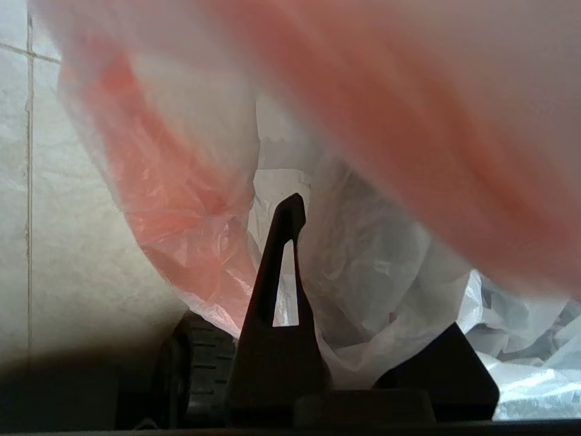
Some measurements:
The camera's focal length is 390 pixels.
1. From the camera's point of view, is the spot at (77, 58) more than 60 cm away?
nope
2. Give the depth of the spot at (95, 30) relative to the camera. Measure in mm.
272 mm
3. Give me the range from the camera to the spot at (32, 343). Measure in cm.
48 cm
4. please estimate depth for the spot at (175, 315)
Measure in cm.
49 cm
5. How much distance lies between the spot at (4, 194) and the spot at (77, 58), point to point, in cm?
15 cm
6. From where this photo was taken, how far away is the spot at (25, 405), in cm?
42 cm
